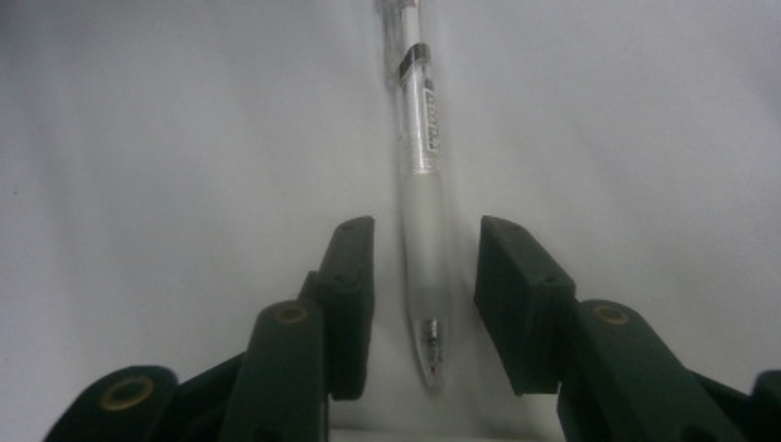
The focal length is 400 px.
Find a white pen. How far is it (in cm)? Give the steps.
Position in the image: (407, 56)
Edges: (401, 194), (442, 191)
Apparent size = sqrt((442 - 401)**2 + (194 - 191)**2) = 41 px
Actual size ~ 1.2 cm
Distance = focal length * actual size / apparent size = 400 * 1.2 / 41 = 11.7 cm
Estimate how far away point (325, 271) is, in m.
0.074
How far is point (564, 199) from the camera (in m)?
0.116
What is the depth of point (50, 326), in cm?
11.5
